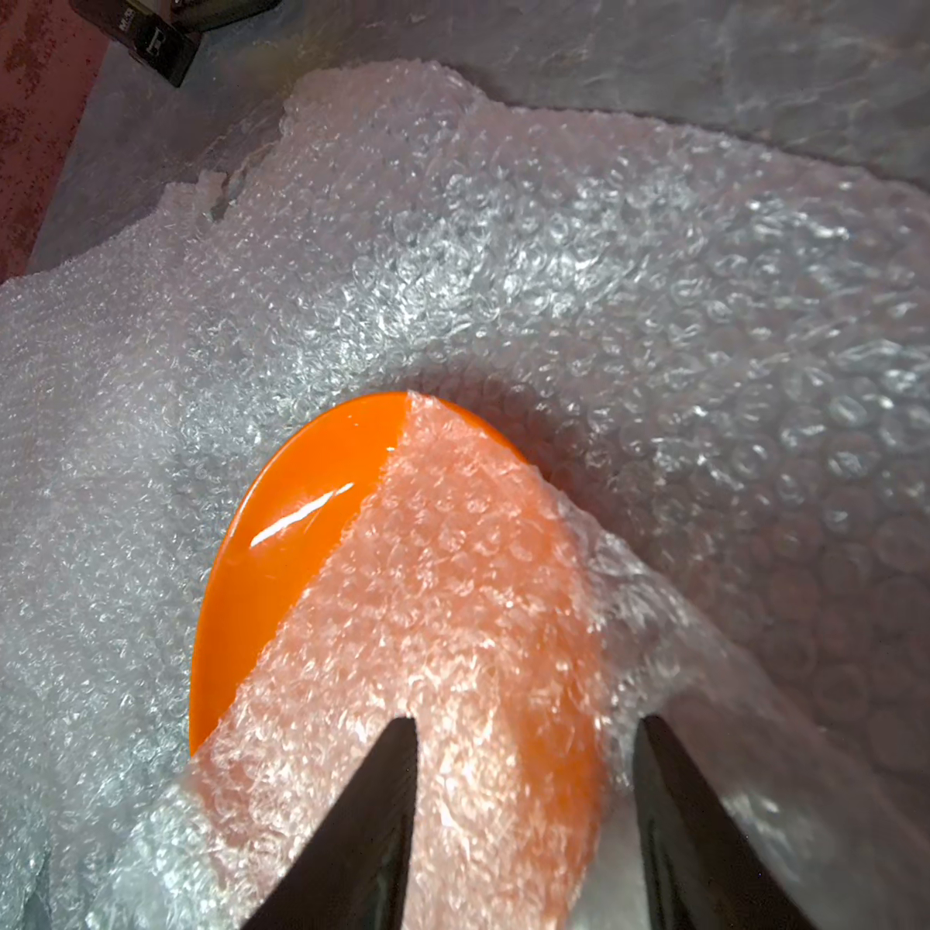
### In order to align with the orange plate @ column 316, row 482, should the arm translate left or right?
Left for the orange plate @ column 316, row 482.

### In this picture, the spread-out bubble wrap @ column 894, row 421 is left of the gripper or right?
Right, as far as I can tell.

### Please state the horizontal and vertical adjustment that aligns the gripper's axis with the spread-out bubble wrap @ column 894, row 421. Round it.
Move 3 in to the right and 2 in up.

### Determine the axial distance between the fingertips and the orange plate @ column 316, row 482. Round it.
Still 4 in.

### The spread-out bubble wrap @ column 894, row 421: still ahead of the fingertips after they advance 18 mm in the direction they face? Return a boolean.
true

